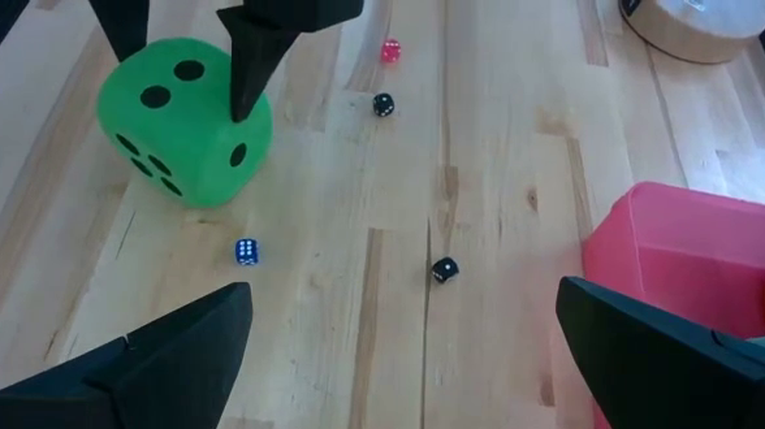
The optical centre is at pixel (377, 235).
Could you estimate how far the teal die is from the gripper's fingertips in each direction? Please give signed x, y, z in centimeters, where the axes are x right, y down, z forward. (-11.3, -6.5, 13.6)
